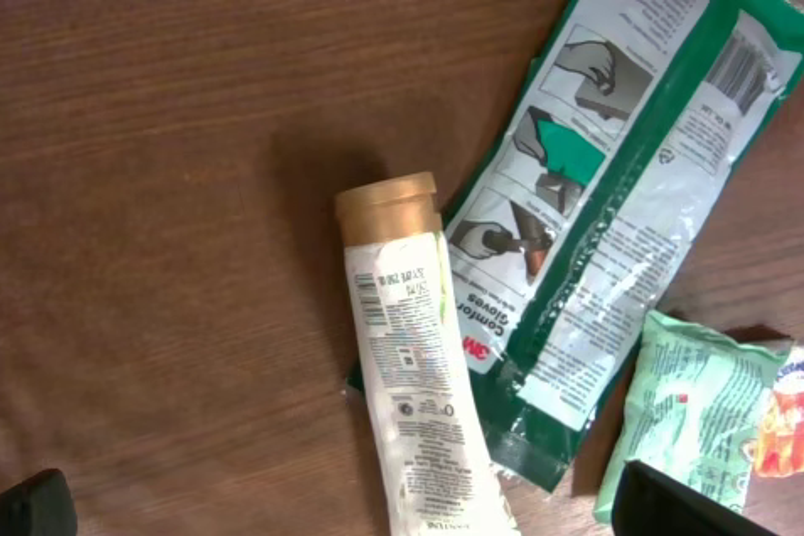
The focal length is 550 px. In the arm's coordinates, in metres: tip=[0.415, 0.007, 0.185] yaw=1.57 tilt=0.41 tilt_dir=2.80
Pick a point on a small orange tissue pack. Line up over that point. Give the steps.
Small orange tissue pack: at (801, 423)
Where the gripper would land: (293, 340)
Error right in the image: about 0.292 m
Error up in the image: about -0.050 m
Image right, in the arm's axes = (cos(yaw), sin(yaw)) = (cos(1.57), sin(1.57)) = (0.001, 1.000)
Image up, in the arm's axes = (-sin(yaw), cos(yaw)) = (-1.000, 0.001)
Move = error right * image right + error up * image up = 0.292 * (0.001, 1.000) + (-0.050) * (-1.000, 0.001) = (0.050, 0.292) m
Target = tip + move = (0.415, 0.007) + (0.050, 0.292) = (0.465, 0.299) m
Length of the move = sqrt(0.050^2 + 0.292^2) = 0.296 m
Lined up already (within 0.02 m)? 0.296 >= 0.02, so no
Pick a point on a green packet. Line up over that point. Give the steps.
Green packet: at (703, 376)
Where the gripper would land: (293, 340)
Error right in the image: about 0.215 m
Error up in the image: about -0.018 m
Image right, in the arm's axes = (cos(yaw), sin(yaw)) = (cos(1.57), sin(1.57)) = (0.001, 1.000)
Image up, in the arm's axes = (-sin(yaw), cos(yaw)) = (-1.000, 0.001)
Move = error right * image right + error up * image up = 0.215 * (0.001, 1.000) + (-0.018) * (-1.000, 0.001) = (0.018, 0.215) m
Target = tip + move = (0.415, 0.007) + (0.018, 0.215) = (0.433, 0.222) m
Length of the move = sqrt(0.018^2 + 0.215^2) = 0.216 m
Lined up already (within 0.02 m)? 0.216 >= 0.02, so no
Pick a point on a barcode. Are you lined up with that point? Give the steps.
Barcode: at (737, 76)
Where the gripper would land: (293, 340)
Error right in the image: about 0.239 m
Error up in the image: about 0.144 m
Image right, in the arm's axes = (cos(yaw), sin(yaw)) = (cos(1.57), sin(1.57)) = (0.001, 1.000)
Image up, in the arm's axes = (-sin(yaw), cos(yaw)) = (-1.000, 0.001)
Move = error right * image right + error up * image up = 0.239 * (0.001, 1.000) + 0.144 * (-1.000, 0.001) = (-0.144, 0.239) m
Target = tip + move = (0.415, 0.007) + (-0.144, 0.239) = (0.271, 0.246) m
Length of the move = sqrt((-0.144)^2 + 0.239^2) = 0.279 m
Lined up (within 0.02 m)? 0.279 >= 0.02, so no
